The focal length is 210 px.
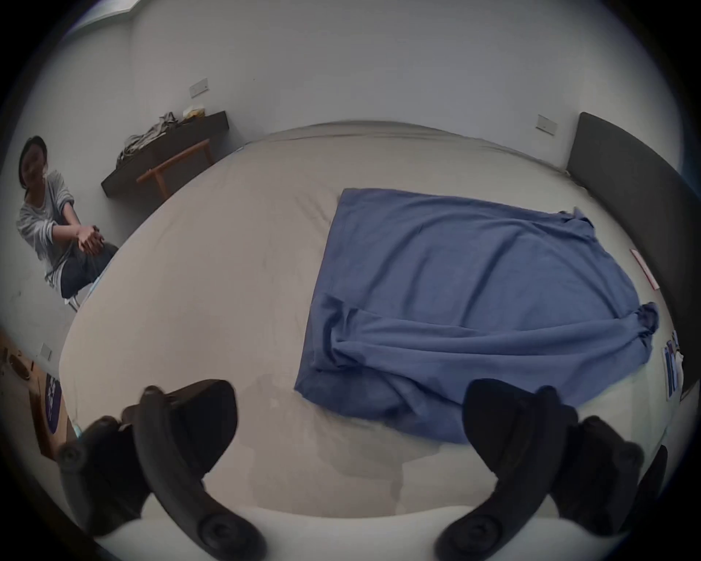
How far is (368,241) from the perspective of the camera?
0.275 metres

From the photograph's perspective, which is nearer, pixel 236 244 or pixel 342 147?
pixel 236 244

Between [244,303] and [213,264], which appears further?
[213,264]

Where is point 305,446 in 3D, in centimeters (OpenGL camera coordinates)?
(-3.5, -13.0, -12.7)

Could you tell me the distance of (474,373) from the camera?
132 millimetres

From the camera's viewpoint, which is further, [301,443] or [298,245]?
[298,245]

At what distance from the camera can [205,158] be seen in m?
0.842

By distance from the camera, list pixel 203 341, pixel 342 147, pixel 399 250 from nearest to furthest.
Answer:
pixel 203 341, pixel 399 250, pixel 342 147

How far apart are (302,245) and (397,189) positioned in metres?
0.228

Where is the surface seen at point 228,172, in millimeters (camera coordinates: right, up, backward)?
(-411, 367, -558)

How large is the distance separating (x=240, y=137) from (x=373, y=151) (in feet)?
3.585

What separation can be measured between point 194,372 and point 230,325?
0.222 feet

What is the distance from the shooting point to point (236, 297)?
8.85 inches

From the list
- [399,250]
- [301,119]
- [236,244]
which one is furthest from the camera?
[301,119]

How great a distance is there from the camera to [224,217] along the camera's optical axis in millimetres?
351

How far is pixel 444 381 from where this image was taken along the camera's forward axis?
131 millimetres

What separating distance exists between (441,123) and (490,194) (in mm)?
852

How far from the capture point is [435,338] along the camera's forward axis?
159 millimetres

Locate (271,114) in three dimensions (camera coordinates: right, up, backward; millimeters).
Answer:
(-480, 1006, -922)

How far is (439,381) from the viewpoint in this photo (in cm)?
13.1

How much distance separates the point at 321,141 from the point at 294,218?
585mm

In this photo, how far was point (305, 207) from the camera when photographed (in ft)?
1.127
